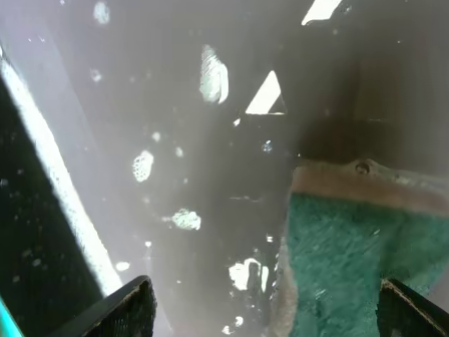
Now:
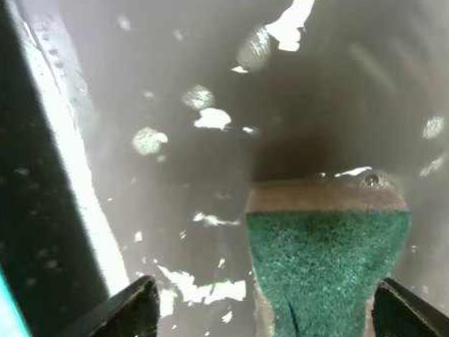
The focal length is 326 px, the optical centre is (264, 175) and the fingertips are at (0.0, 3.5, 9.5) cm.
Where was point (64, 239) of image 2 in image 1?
[48, 239]
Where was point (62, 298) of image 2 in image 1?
[50, 291]
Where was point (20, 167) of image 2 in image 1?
[1, 179]
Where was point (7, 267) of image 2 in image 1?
out of view
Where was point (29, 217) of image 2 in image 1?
[11, 222]
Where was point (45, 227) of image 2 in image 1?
[28, 230]
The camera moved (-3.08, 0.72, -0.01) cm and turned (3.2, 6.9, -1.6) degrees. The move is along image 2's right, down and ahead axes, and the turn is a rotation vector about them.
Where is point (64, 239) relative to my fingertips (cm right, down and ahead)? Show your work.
Match in image 1: (48, 239)
Lens distortion: small
Corrected for the turn = (48, 239) rotated by (-3.2, -6.9, 1.6) degrees = (-19, 258)
Parallax in x = -19 − 64 = -83 px
Pixels from centre = -19 − 264 = -283 px
Depth = (focal length × move right − pixels from centre × move ahead) ÷ parallax = (326 × (-3.08) − (-283) × (-0.01)) ÷ (-83) = (-1004.08 − 2.83) ÷ (-83) = -1006.91 ÷ (-83) = 12.1 cm
Right of the camera = (x − centre x) × depth ÷ focal length = (64 − 264) × 12.1 ÷ 326 = -7.4 cm
Down from the camera = (y − centre y) × depth ÷ focal length = (239 − 175) × 12.1 ÷ 326 = 2.4 cm
From the fingertips = (right, down, depth) − fingertips = (-7.4, 2.4, 12.1) − (0.0, 3.5, 9.5) = (-7.4, -1.1, 2.6) cm
Would closing now pinch that exact spot? no
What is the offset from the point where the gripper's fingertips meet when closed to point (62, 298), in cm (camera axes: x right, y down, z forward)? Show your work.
Match in image 1: (50, 291)
Lens distortion: small
Corrected for the turn = (50, 291) rotated by (-3.2, -6.9, 1.6) degrees = (-21, 317)
Parallax in x = -21 − 62 = -83 px
Pixels from centre = -21 − 264 = -285 px
Depth = (focal length × move right − pixels from centre × move ahead) ÷ parallax = (326 × (-3.08) − (-285) × (-0.01)) ÷ (-83) = (-1004.08 − 2.85) ÷ (-83) = -1006.93 ÷ (-83) = 12.1 cm
Right of the camera = (x − centre x) × depth ÷ focal length = (62 − 264) × 12.1 ÷ 326 = -7.5 cm
Down from the camera = (y − centre y) × depth ÷ focal length = (298 − 175) × 12.1 ÷ 326 = 4.6 cm
From the fingertips = (right, down, depth) − fingertips = (-7.5, 4.6, 12.1) − (0.0, 3.5, 9.5) = (-7.5, 1.1, 2.6) cm
Would closing now pinch that exact spot? no
